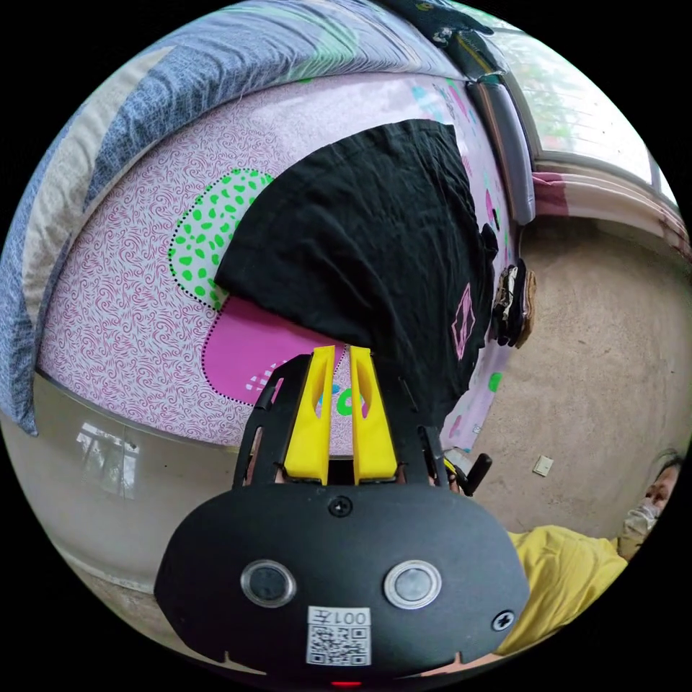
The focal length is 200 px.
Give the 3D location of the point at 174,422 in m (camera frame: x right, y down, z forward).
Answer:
(-0.143, 0.058, 0.122)

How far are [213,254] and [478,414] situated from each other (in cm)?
131.3

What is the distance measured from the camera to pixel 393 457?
0.066 meters

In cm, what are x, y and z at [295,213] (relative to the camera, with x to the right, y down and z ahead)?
(-4.7, -11.9, 14.6)

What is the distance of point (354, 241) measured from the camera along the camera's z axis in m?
0.193

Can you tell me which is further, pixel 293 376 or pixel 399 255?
pixel 399 255

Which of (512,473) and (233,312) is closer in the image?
(233,312)

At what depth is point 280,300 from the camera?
15.9 centimetres

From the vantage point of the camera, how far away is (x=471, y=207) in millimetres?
372

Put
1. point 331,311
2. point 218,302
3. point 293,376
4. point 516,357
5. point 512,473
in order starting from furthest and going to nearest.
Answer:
point 516,357
point 512,473
point 331,311
point 218,302
point 293,376

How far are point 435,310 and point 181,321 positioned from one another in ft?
1.240

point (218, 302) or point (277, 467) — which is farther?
point (218, 302)

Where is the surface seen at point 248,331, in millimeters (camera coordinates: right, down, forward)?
(-84, -17, 153)

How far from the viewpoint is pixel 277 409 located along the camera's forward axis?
8.1 centimetres

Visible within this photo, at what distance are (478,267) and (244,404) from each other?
24.90 inches

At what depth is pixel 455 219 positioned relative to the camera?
13.62 inches

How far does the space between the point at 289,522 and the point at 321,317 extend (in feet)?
0.557

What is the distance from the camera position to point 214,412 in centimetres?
14.5

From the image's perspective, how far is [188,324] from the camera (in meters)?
0.120

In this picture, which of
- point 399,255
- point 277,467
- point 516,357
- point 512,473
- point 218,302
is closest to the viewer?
point 277,467

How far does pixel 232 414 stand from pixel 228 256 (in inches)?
5.13

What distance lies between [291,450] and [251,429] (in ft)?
0.065

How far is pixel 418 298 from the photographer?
0.304 meters
